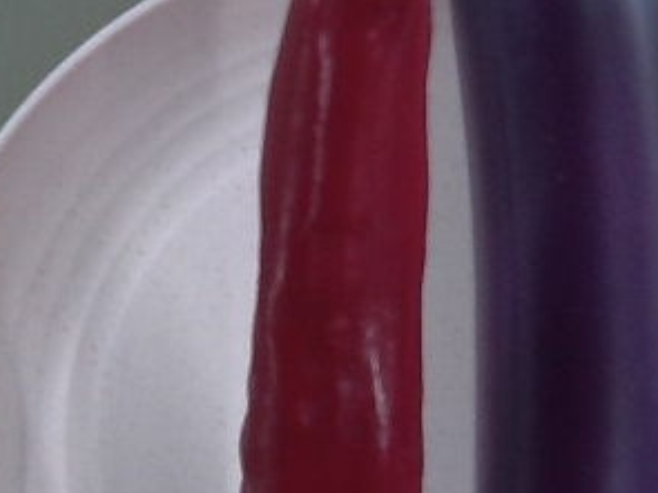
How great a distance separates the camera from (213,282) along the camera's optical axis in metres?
0.243

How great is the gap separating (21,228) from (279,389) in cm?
10.4

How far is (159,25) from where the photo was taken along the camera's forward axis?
0.742 feet

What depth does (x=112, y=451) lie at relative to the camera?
0.243m

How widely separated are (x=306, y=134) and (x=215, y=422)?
100mm

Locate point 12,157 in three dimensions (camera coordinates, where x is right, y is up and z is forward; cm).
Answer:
(-7.1, 2.0, 22.8)

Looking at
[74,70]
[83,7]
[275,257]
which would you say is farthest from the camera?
[83,7]

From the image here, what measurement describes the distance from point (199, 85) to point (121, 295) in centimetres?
5.3

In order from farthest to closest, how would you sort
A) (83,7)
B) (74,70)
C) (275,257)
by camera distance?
(83,7) → (74,70) → (275,257)

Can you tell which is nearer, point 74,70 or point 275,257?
point 275,257

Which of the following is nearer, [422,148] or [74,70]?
[422,148]

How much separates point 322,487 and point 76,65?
11.7cm

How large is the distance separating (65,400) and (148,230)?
4.4 cm

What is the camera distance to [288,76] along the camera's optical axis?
0.169m

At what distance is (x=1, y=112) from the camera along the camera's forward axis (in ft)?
0.853

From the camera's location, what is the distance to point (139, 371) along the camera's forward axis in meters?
0.243

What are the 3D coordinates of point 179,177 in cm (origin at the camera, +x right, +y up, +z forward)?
(-3.5, 1.6, 24.1)

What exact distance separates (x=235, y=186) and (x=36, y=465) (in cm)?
8.0

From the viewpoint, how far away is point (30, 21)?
260mm

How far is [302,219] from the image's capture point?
161 millimetres

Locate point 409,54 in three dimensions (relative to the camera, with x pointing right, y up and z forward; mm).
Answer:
(13, 32, 170)

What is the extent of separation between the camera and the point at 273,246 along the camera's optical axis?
164mm
